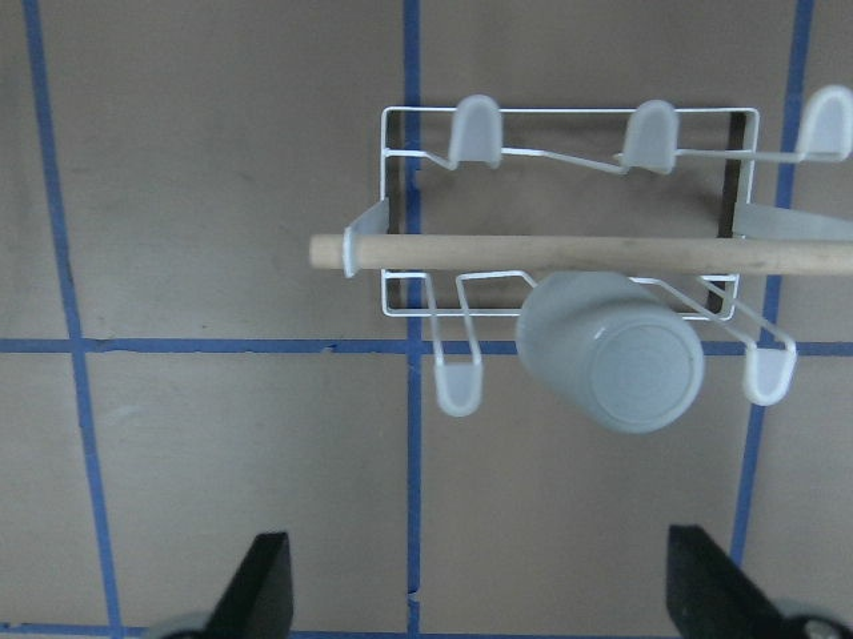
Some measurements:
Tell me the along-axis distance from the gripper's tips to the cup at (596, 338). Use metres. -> 0.107 m.
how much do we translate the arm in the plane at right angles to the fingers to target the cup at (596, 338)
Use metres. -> Right by 0.058 m, up by 0.038 m.
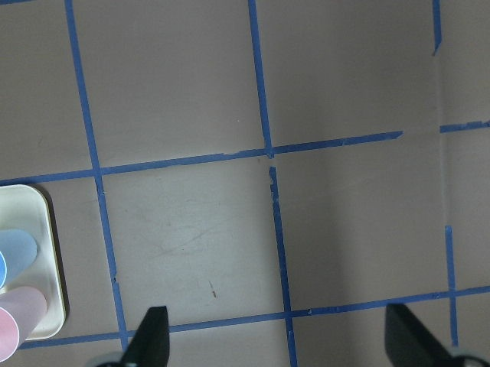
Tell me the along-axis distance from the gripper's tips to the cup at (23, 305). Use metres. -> 0.287 m.
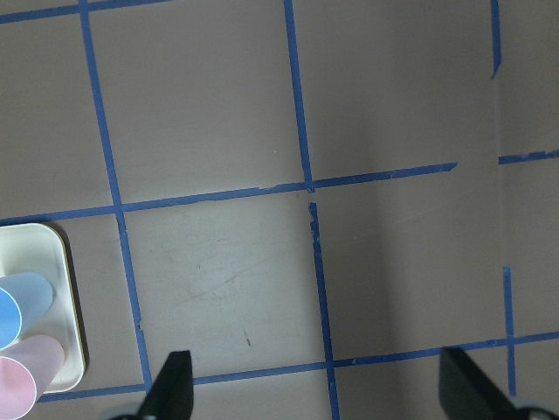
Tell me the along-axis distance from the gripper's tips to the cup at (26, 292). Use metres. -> 0.300 m.
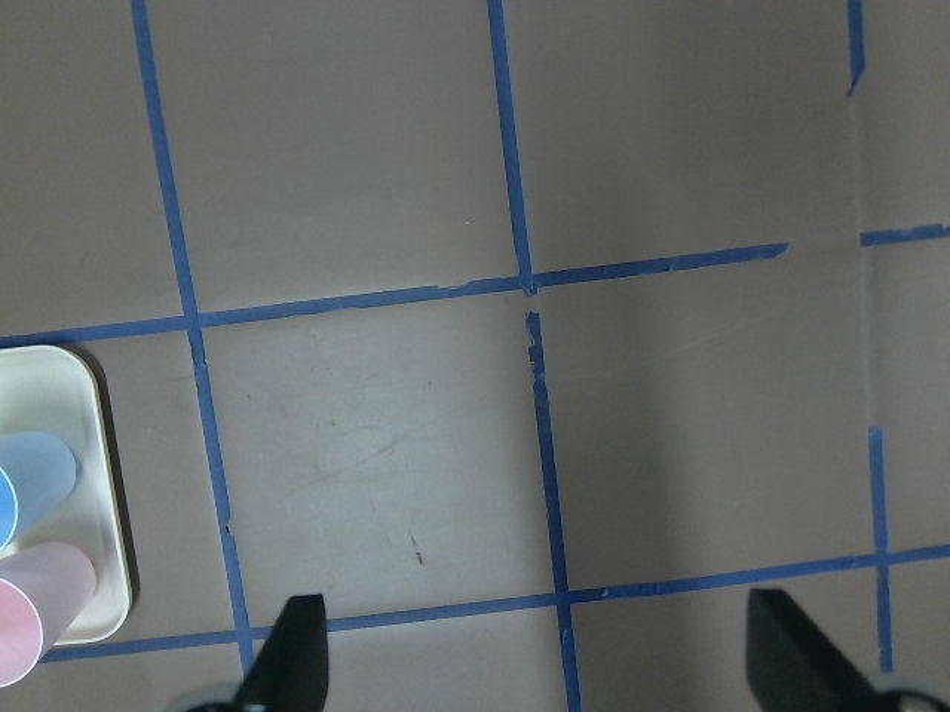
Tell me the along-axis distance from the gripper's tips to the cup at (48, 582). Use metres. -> 0.285 m.
